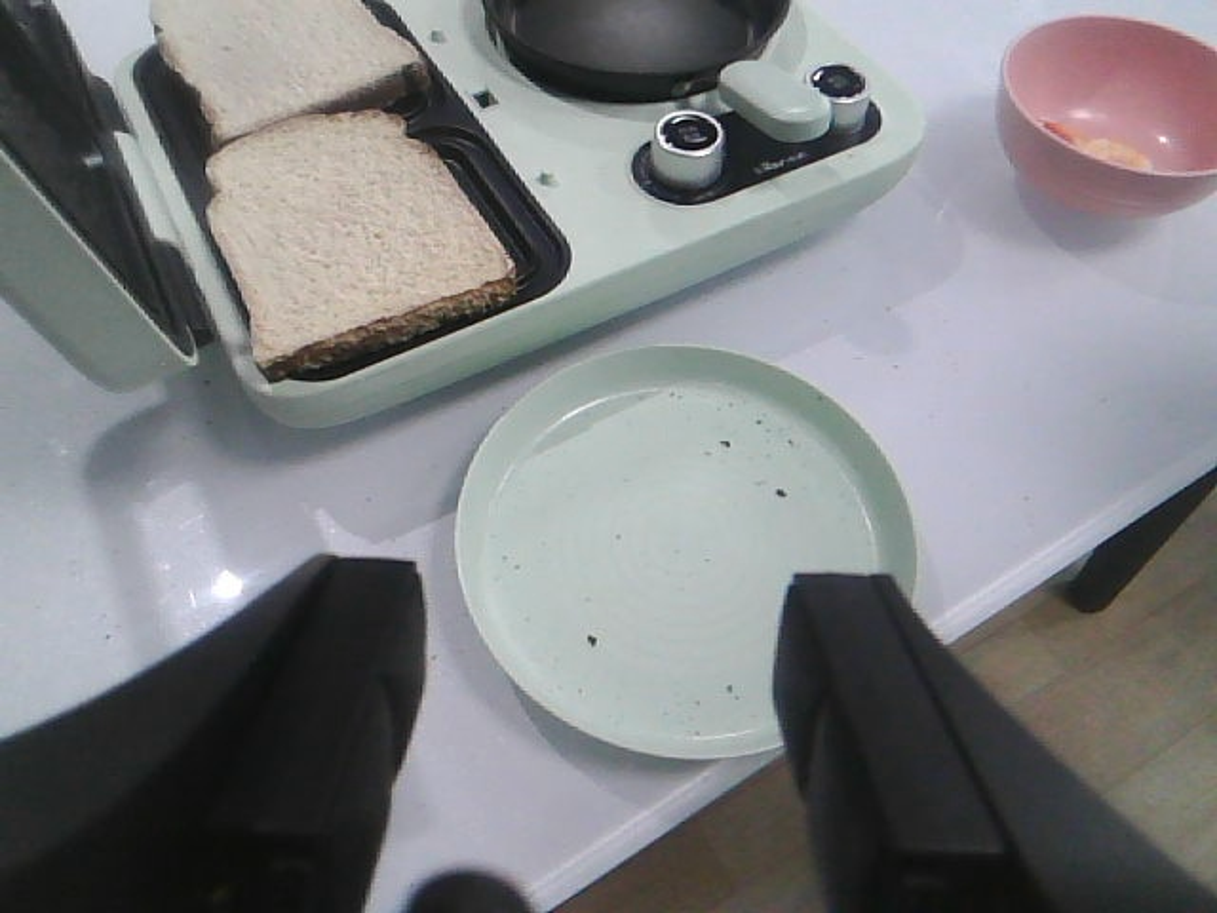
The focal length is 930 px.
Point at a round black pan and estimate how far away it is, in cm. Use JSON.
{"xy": [594, 48], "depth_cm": 50.4}
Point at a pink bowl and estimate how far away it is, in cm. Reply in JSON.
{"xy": [1126, 80], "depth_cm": 53.2}
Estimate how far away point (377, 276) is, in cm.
38.2
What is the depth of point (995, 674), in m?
1.19
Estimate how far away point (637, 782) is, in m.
0.34
